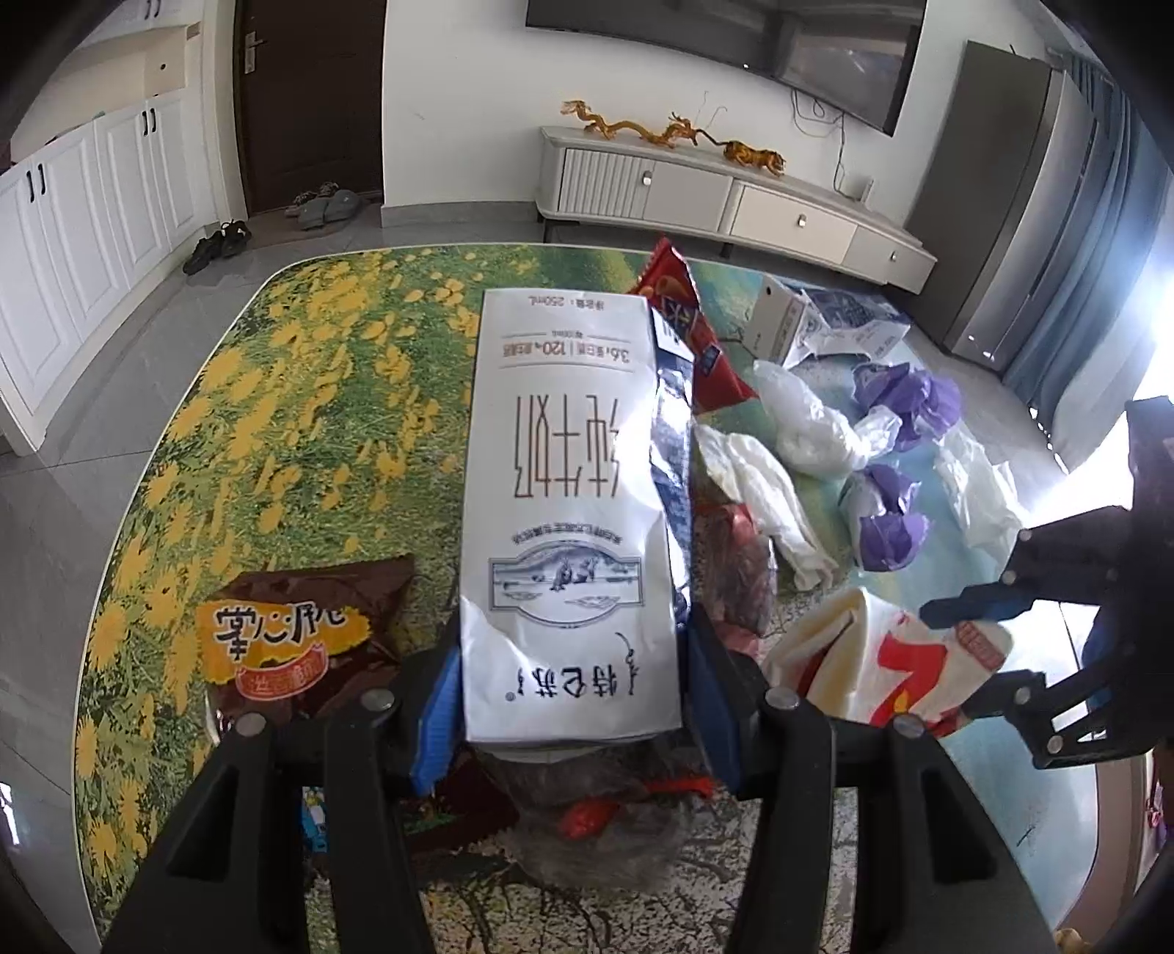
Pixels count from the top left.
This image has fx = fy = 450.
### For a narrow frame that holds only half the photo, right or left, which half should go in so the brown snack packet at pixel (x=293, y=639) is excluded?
Right

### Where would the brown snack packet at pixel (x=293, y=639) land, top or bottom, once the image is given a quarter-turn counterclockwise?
Bottom

